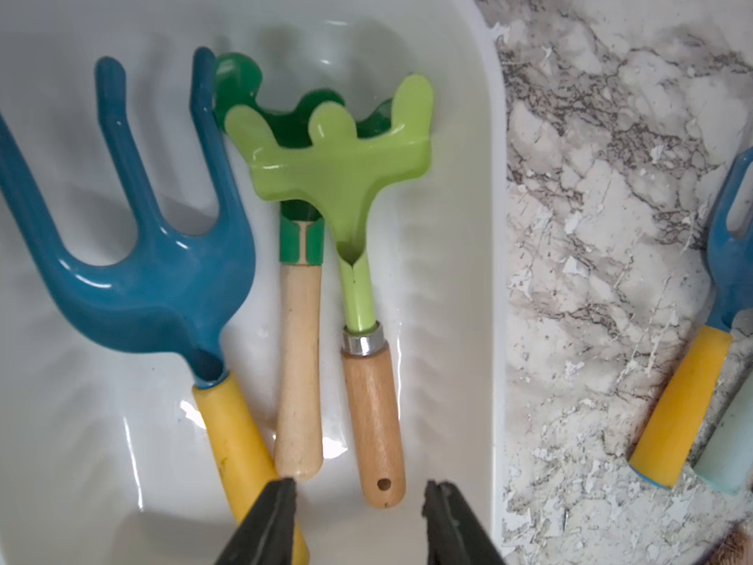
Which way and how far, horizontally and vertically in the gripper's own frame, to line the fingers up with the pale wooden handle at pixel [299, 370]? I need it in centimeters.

The in-plane displacement from the gripper axis to the pale wooden handle at pixel [299, 370] amounts to 2.5 centimeters left and 2.3 centimeters down.

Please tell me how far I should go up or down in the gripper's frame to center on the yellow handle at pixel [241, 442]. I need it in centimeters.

The gripper's vertical error to the yellow handle at pixel [241, 442], expressed in its own frame, is 4.2 centimeters down.

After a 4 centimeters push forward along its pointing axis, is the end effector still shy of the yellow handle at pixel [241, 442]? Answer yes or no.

Yes.

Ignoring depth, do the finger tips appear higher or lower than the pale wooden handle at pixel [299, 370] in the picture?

In the picture, the finger tips appear lower than the pale wooden handle at pixel [299, 370].

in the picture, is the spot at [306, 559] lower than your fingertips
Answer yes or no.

Yes.

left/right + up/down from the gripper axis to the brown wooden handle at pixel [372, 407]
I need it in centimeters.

In the end effector's frame, pointing the fingers straight at the brown wooden handle at pixel [372, 407] calls for a shift of 0.7 centimeters right and 4.2 centimeters down.

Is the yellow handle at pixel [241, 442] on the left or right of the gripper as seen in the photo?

Left!

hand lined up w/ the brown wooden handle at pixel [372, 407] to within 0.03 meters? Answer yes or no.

No.

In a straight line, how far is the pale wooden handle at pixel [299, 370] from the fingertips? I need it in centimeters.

Close to 8.1 centimeters.

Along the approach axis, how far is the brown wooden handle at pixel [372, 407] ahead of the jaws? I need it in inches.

The brown wooden handle at pixel [372, 407] is 2.8 inches ahead.

